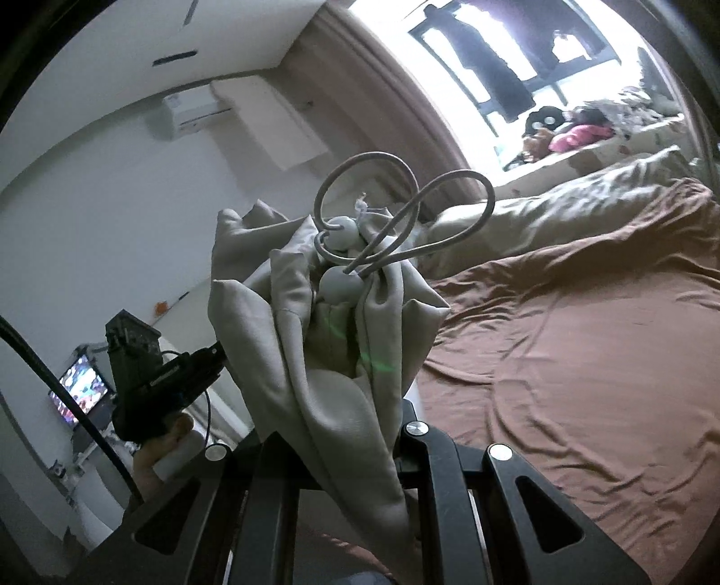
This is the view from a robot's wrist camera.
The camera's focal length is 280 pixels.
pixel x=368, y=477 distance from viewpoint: 7.2 centimetres.
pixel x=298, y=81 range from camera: 139.0 centimetres.
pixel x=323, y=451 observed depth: 7.4 centimetres.
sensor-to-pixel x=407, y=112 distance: 126.5 centimetres.
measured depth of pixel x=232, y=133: 121.8 centimetres.
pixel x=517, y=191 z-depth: 94.4 centimetres.
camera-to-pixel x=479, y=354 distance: 57.6 centimetres.
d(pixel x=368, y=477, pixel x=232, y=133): 165.3 centimetres.
